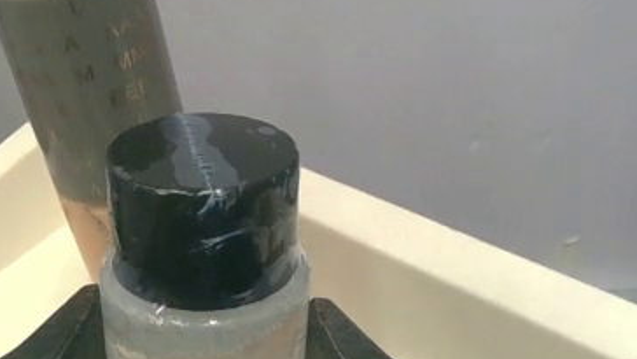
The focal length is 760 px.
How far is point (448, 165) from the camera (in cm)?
47.4
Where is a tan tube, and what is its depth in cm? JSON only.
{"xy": [81, 55], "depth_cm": 13.4}
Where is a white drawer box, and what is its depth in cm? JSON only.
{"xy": [513, 307], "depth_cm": 16.2}
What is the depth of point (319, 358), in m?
0.115
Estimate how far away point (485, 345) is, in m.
0.173
